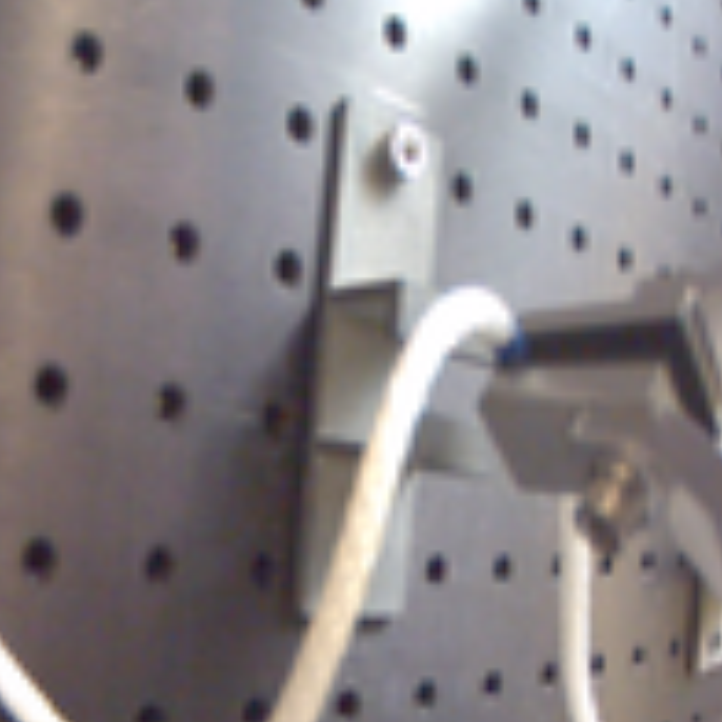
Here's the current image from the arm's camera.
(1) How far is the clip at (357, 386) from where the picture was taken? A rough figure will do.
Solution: 7 inches
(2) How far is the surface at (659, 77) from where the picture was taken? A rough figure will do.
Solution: 10 inches
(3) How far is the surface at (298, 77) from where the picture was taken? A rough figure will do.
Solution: 7 inches
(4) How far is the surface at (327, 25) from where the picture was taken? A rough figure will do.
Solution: 7 inches
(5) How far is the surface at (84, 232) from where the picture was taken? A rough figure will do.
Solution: 5 inches
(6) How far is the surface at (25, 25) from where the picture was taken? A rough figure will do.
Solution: 5 inches
